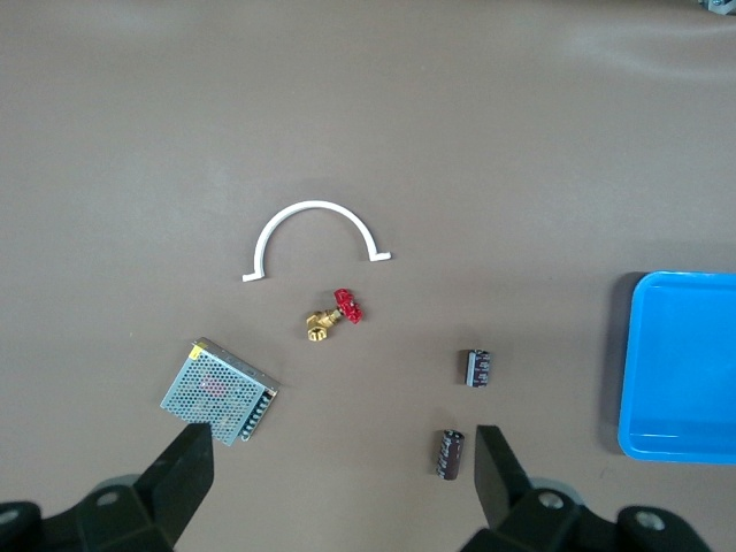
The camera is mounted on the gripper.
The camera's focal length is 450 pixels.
Question: Distance from point x=347, y=522 to point x=381, y=515, in inches? Roughly is fine. Number only.
Answer: 2

Question: Guess how far point x=202, y=184 is from the lens. In inches, please. Roughly is fine. Number only.
Answer: 24

Question: What is the distance between the camera and point x=200, y=238, in inches? Roughly is fine. Number only.
Answer: 24

Question: Give the depth of point x=347, y=522 relative to the camera. In inches, please. Roughly is fine. Number only.
Answer: 25

Question: What's the spatial distance between point x=200, y=238 and point x=321, y=315, in inches? Roughly is fine. Number only.
Answer: 8

Question: Range to point x=374, y=527, in inches? Roughly is fine. Number only.
Answer: 26

Question: What is the depth value of point x=160, y=242, in inches? Roughly is fine. Number only.
Answer: 24

Question: Can you tell how far point x=321, y=315 is from the camera, in inches? Roughly is fine. Number only.
Answer: 24

